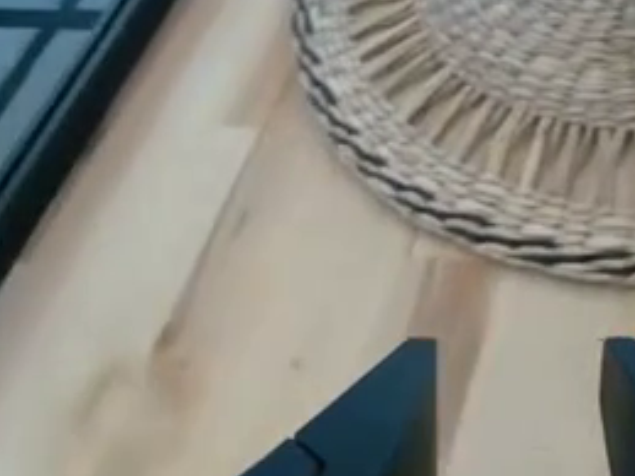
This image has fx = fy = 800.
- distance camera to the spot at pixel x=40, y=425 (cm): 33
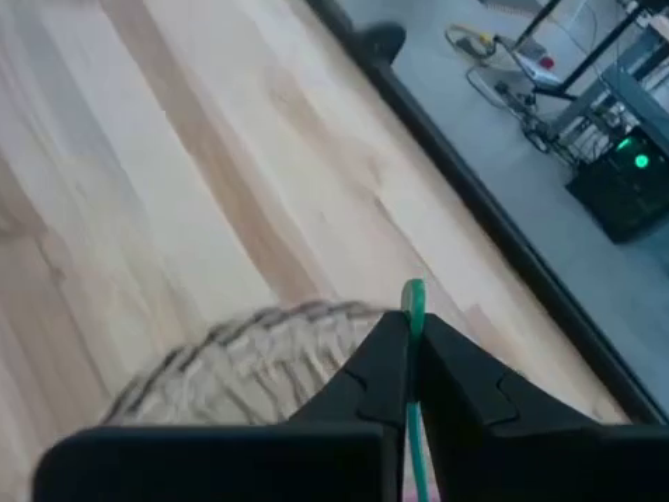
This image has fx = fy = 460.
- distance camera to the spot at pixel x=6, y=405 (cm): 20
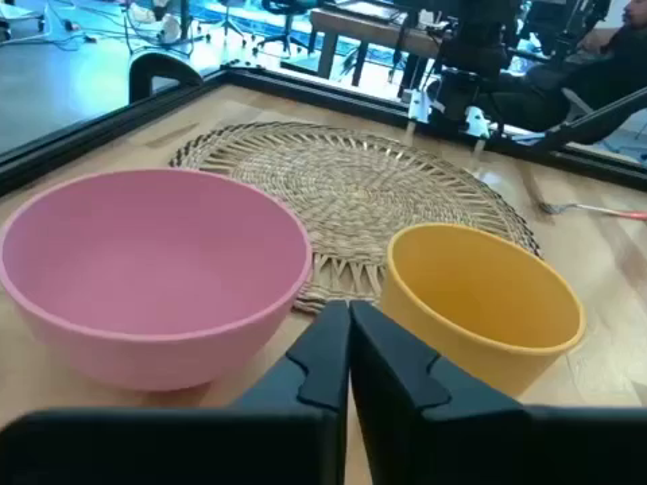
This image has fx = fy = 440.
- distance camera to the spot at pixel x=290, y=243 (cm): 25
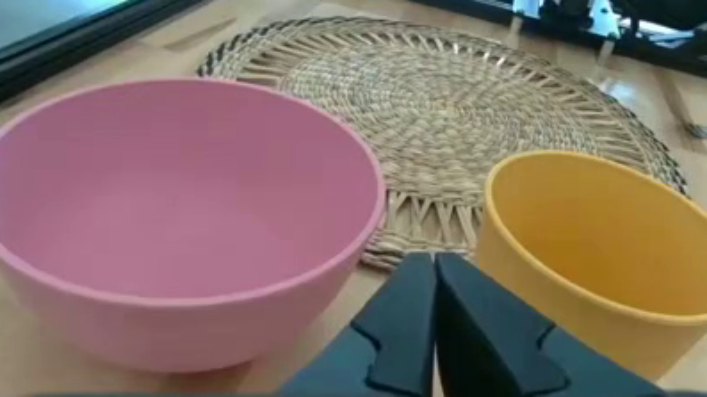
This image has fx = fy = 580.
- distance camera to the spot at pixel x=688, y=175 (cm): 45
